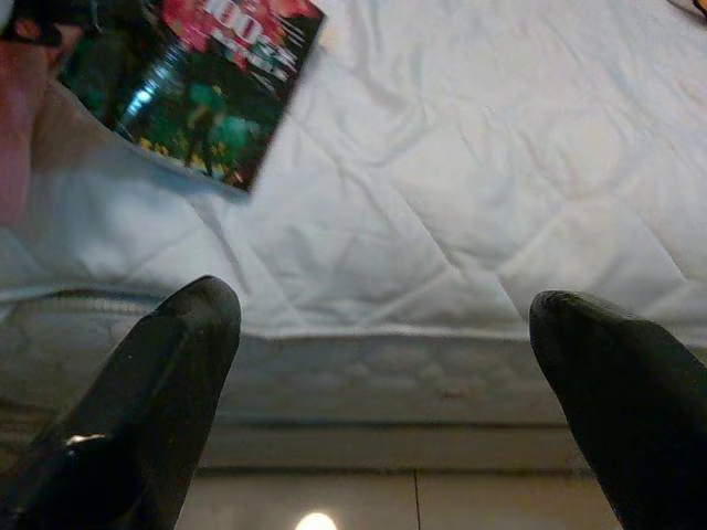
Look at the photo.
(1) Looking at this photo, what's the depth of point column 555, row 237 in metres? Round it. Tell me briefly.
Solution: Point column 555, row 237 is at a depth of 0.33 m.
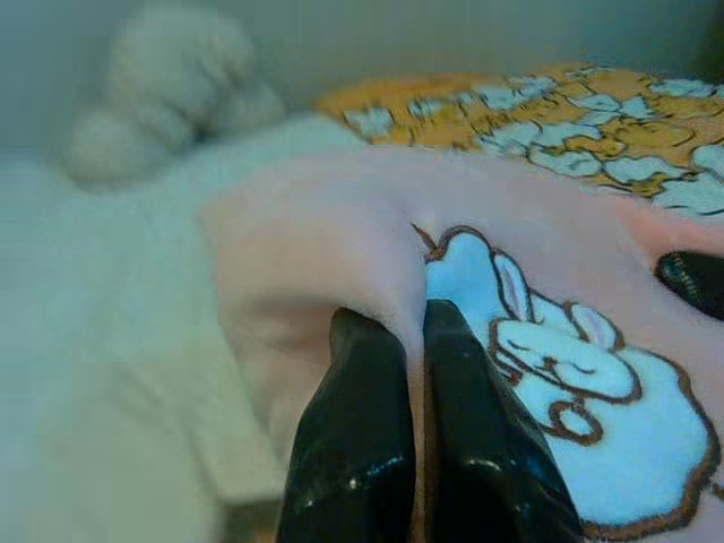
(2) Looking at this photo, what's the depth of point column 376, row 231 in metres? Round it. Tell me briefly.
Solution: Point column 376, row 231 is at a depth of 0.10 m.
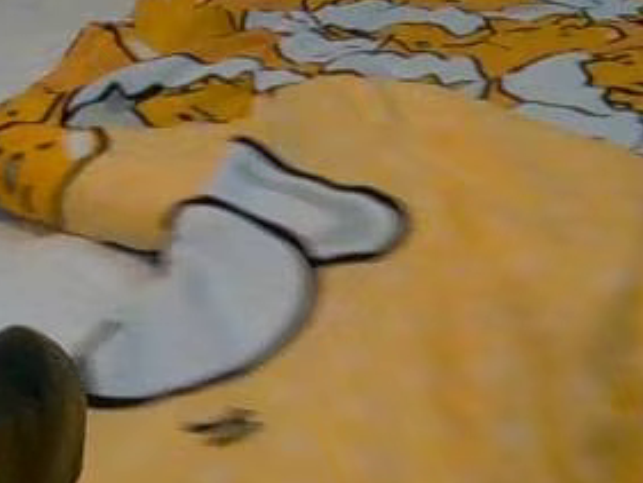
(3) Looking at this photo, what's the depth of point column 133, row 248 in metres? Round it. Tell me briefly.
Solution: Point column 133, row 248 is at a depth of 0.46 m.
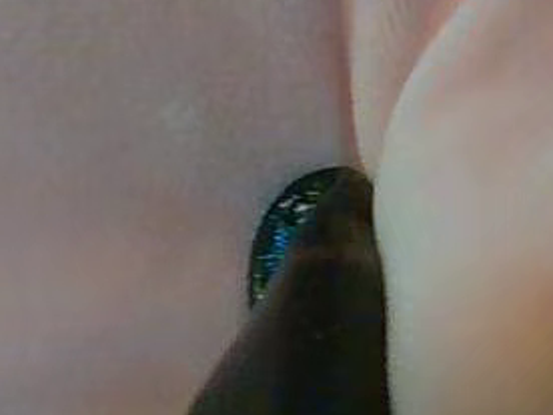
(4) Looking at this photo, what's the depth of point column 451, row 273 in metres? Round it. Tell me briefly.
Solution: Point column 451, row 273 is at a depth of 0.06 m.
